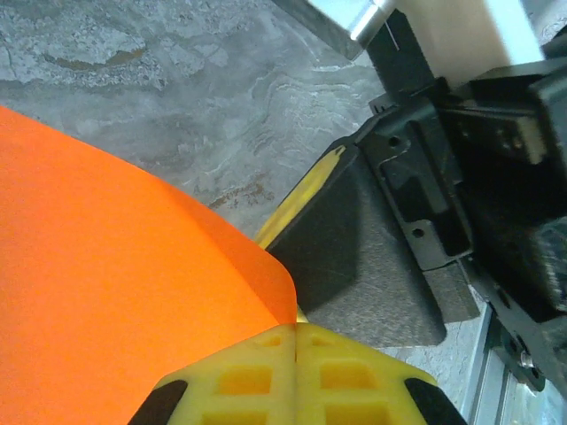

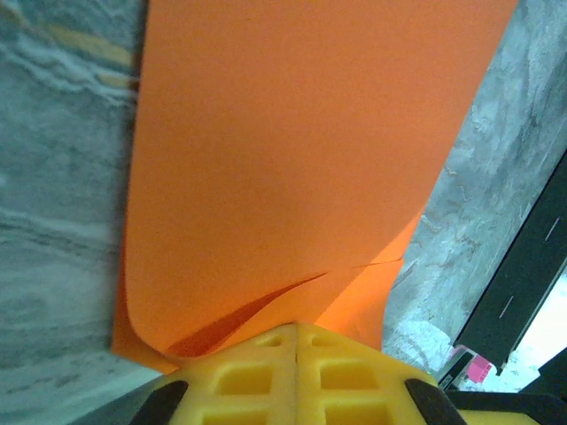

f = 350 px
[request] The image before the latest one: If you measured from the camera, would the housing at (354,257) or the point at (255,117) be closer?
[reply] The nearer one is the housing at (354,257).
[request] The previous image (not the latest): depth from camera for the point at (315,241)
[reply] It's 9.2 centimetres away.
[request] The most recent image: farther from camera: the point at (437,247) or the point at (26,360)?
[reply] It would be the point at (437,247).
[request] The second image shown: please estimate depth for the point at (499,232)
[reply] It's roughly 25.5 centimetres from the lens.
